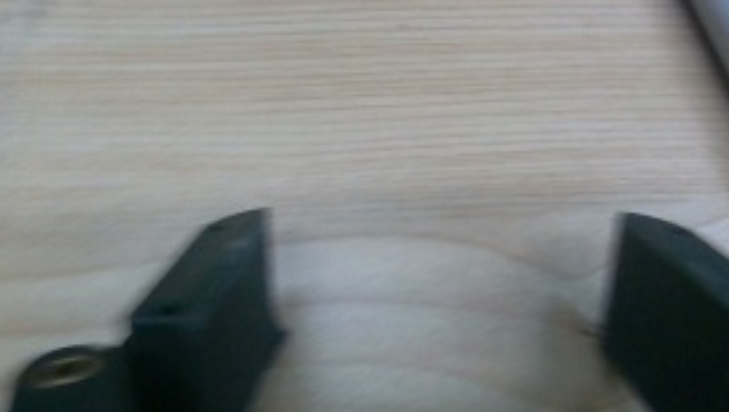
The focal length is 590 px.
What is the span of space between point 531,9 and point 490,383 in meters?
0.10

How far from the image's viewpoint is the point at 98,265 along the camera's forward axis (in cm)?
11.9

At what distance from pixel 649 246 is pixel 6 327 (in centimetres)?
11.5

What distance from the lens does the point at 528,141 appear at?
0.13 m

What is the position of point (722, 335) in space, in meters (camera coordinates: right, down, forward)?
(0.042, 0.015, 0.066)

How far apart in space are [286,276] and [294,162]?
0.03 m

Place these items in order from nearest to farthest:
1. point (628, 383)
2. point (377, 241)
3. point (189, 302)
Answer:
point (189, 302), point (628, 383), point (377, 241)

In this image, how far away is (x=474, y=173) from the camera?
126 mm

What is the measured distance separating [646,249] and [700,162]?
0.06m

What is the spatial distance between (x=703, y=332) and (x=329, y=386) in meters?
0.06

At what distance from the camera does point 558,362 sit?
10.5cm

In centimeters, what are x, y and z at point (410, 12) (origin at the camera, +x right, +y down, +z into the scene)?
(1.2, -5.0, 15.4)

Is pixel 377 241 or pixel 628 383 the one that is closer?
pixel 628 383

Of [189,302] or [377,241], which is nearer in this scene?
[189,302]

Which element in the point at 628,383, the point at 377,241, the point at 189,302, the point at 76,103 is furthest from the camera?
the point at 76,103

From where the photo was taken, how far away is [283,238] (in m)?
0.12

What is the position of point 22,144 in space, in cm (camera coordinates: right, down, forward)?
(-7.8, -1.4, 13.6)

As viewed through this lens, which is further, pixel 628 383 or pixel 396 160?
pixel 396 160

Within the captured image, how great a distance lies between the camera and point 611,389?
0.10 m

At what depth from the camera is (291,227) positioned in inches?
4.78

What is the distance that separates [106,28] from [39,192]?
0.05 meters

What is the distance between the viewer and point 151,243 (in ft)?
0.40

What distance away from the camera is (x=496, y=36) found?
148 mm
